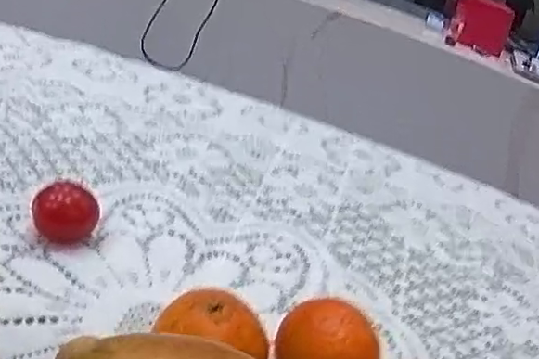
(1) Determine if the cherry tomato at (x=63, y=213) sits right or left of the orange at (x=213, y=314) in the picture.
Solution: left
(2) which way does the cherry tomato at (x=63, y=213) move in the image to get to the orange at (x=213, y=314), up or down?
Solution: down
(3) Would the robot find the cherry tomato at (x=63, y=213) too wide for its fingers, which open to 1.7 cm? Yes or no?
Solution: yes
